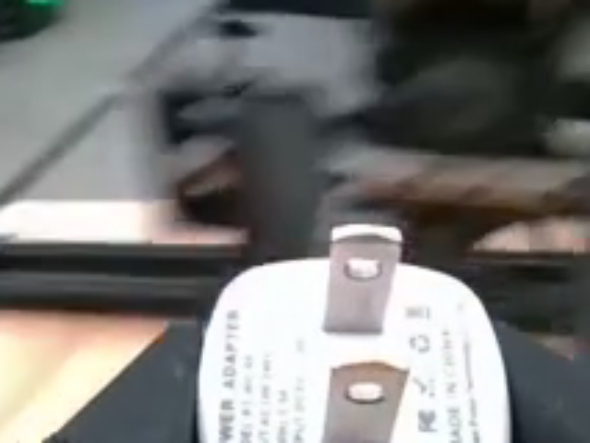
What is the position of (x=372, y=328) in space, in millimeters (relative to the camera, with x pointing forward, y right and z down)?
(94, 8, 11)

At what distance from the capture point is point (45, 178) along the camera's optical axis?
10.459 feet

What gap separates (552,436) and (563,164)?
181 mm

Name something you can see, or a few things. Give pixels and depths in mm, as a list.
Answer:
- white adapter [353,413]: 84 mm

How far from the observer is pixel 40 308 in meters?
0.63

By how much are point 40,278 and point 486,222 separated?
46.3 centimetres

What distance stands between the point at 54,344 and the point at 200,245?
13.5 cm

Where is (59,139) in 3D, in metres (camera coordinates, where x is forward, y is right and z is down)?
(3.523, -0.941, -0.326)

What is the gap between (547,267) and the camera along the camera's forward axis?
582mm

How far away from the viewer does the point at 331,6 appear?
975 millimetres

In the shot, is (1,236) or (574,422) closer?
(574,422)

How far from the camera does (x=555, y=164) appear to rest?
25.1 cm

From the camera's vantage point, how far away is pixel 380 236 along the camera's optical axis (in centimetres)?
9.1

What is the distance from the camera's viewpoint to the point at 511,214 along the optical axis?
257mm

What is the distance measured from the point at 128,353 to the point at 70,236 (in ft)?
0.56

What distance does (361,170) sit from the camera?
0.839 feet
